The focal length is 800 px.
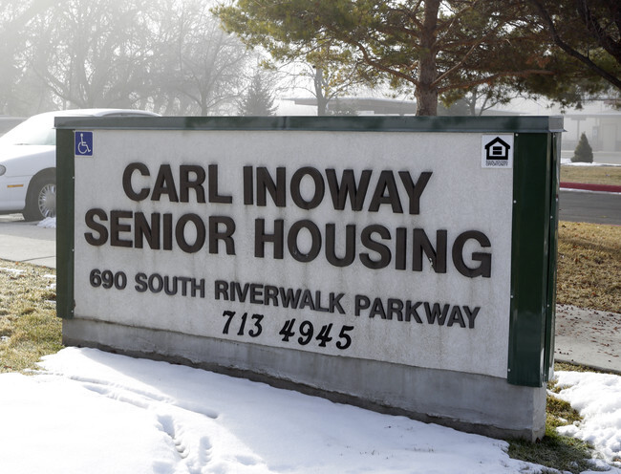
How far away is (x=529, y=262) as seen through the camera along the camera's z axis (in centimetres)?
425

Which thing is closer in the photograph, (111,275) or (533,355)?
(533,355)

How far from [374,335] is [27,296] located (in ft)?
13.1

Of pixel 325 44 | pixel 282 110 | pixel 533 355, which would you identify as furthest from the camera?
pixel 282 110

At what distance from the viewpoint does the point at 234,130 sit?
5082 millimetres

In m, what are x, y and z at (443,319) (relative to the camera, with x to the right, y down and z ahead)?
(0.75, 0.47, 4.50)

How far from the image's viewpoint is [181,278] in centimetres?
535

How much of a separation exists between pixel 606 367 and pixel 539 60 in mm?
8820

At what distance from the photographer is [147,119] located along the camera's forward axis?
538 cm

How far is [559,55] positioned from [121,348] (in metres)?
10.6

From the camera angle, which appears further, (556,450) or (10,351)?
(10,351)

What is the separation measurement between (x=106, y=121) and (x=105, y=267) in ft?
3.34

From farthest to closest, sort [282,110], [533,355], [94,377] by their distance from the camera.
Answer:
[282,110]
[94,377]
[533,355]

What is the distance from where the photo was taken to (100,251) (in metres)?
5.66

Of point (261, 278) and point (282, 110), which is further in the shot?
point (282, 110)

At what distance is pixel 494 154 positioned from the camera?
431 cm

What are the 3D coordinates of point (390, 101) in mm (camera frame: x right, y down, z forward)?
(5389, -9132, 53969)

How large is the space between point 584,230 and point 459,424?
8.98 metres

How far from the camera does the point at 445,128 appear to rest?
4.41 m

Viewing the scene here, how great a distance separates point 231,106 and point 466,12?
47316mm

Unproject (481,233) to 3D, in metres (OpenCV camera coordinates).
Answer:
(0.94, -0.02, 4.37)

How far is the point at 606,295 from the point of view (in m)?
8.22

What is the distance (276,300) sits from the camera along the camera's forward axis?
5.00 metres
